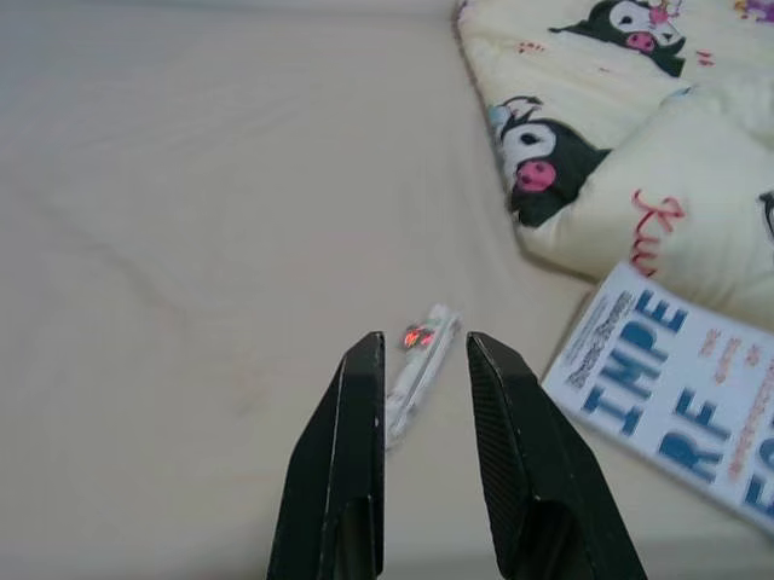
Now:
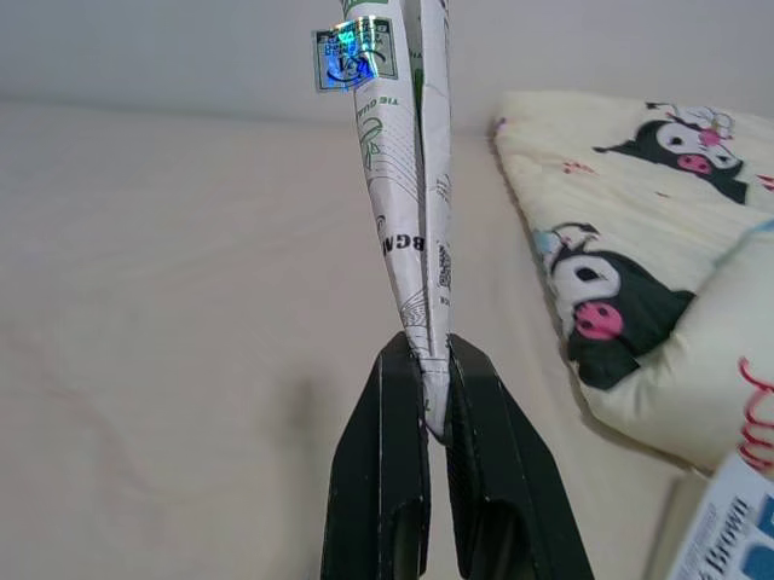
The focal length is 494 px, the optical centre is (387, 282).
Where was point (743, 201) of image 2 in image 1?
[678, 75]
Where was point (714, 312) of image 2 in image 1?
[622, 159]
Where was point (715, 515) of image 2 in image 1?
[606, 305]
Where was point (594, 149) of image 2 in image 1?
[549, 29]
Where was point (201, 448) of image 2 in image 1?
[215, 283]
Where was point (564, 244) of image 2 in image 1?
[512, 115]
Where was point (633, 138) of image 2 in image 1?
[586, 18]
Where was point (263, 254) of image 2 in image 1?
[247, 135]
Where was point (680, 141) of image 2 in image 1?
[630, 20]
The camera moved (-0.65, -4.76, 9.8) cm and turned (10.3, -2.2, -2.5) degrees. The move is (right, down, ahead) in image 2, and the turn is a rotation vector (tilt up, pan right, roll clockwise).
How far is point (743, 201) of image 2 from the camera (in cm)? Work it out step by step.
In image 1: (678, 75)
Lens distortion: small
With the camera's turn undone = (678, 75) rotated by (-10.3, 2.2, 2.5) degrees = (694, 182)
Disparity in x = 694 - 743 = -49 px
Pixels from centre = 694 - 387 = 307 px
Depth = (focal length * move right - pixels from centre * move ahead) / disparity = (494 * (-0.65) - 307 * 9.8) / (-49) = (-321.1 - 3008.6) / (-49) = -3329.7 / (-49) = 68.0 cm
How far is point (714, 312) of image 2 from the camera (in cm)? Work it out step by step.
In image 1: (622, 159)
Lens distortion: small
With the camera's turn undone = (622, 159) rotated by (-10.3, 2.2, 2.5) degrees = (642, 259)
Disparity in x = 642 - 714 = -72 px
Pixels from centre = 642 - 387 = 255 px
Depth = (focal length * move right - pixels from centre * move ahead) / disparity = (494 * (-0.65) - 255 * 9.8) / (-72) = (-321.1 - 2499) / (-72) = -2820.1 / (-72) = 39.2 cm
